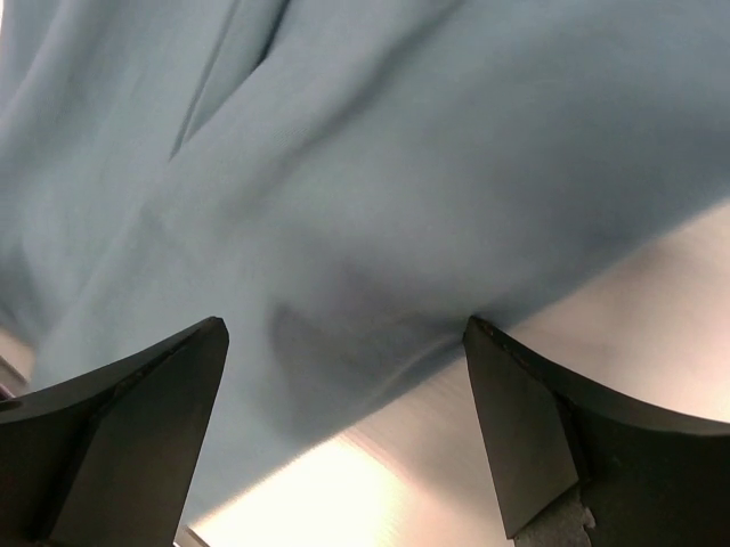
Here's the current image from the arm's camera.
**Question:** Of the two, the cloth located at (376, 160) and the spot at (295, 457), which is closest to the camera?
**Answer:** the cloth located at (376, 160)

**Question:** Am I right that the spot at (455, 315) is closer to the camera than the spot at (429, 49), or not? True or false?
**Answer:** false

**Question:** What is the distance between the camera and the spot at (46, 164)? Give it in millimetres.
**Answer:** 223 mm

